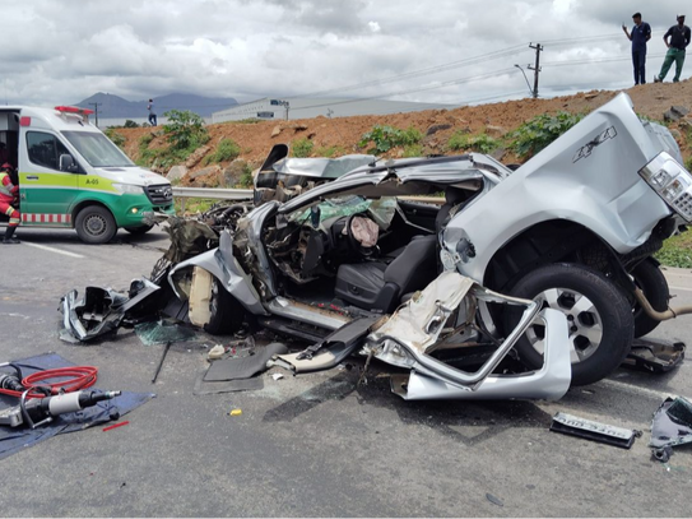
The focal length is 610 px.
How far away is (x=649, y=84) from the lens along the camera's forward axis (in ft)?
56.0

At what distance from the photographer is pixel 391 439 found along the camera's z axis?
3.44 meters

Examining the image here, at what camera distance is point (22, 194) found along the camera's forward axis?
36.4 ft

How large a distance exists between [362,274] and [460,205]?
99cm

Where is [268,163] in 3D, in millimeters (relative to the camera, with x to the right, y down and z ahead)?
(-769, -945, 6068)

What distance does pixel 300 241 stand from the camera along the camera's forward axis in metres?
5.27

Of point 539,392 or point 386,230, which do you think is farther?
point 386,230

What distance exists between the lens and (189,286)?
18.2 ft

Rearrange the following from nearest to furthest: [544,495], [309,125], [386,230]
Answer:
[544,495]
[386,230]
[309,125]

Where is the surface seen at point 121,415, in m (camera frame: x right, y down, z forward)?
(-1.39, 0.96, 3.79)

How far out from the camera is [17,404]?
3881 millimetres

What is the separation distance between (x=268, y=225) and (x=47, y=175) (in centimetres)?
764

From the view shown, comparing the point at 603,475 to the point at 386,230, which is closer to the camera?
the point at 603,475

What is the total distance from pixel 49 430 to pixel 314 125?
20.6 m

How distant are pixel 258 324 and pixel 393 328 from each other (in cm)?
189

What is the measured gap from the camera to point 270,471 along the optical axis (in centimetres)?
310

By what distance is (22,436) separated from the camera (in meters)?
3.50

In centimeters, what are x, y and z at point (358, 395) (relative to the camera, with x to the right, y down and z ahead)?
(8, 90, 404)

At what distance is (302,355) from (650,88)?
644 inches

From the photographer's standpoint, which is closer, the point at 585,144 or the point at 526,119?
the point at 585,144

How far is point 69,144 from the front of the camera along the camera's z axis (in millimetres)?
10912

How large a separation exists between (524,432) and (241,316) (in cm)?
271

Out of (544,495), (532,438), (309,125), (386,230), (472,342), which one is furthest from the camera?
(309,125)
